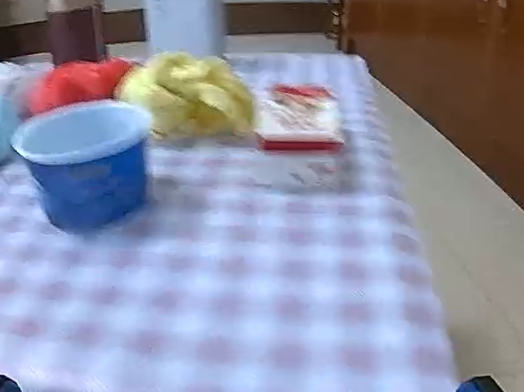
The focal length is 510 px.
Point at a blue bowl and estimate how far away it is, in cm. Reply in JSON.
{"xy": [84, 155], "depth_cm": 25.8}
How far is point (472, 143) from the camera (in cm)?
135.1
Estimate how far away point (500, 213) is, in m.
1.139
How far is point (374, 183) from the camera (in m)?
0.324
